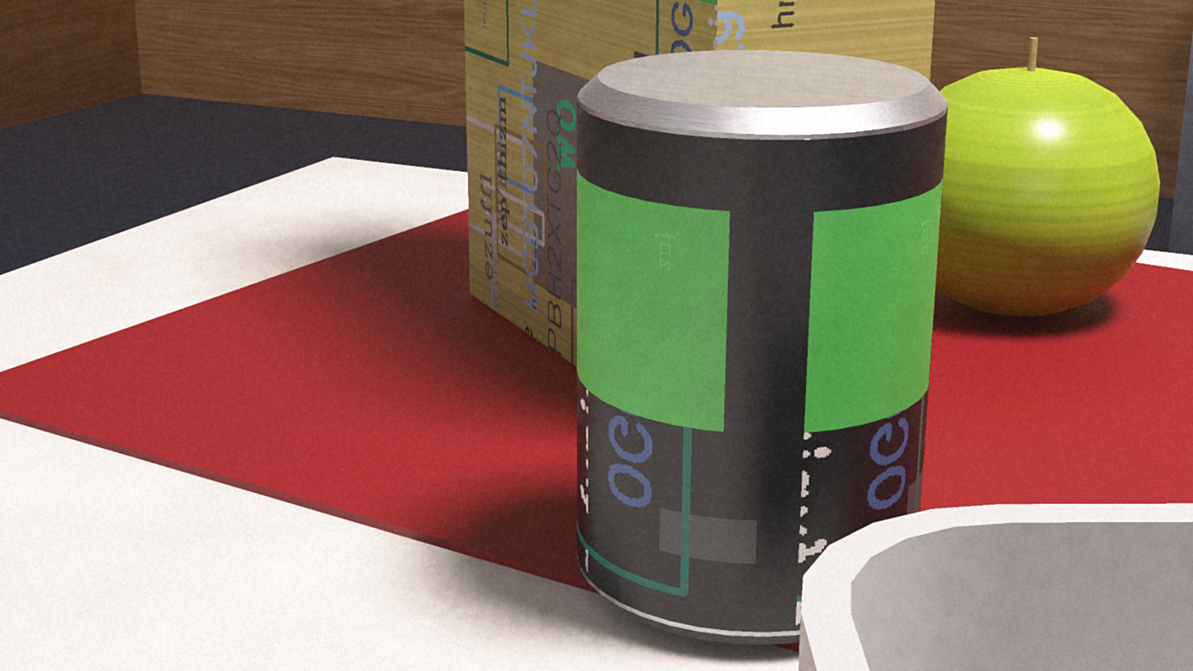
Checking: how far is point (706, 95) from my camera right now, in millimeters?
331
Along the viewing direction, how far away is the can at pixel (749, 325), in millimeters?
328
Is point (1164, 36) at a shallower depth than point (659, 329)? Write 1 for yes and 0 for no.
0
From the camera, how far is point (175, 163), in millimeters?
4180
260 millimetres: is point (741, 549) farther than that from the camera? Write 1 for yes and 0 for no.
1
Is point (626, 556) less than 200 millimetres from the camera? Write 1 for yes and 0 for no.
0
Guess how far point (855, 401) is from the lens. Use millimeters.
337
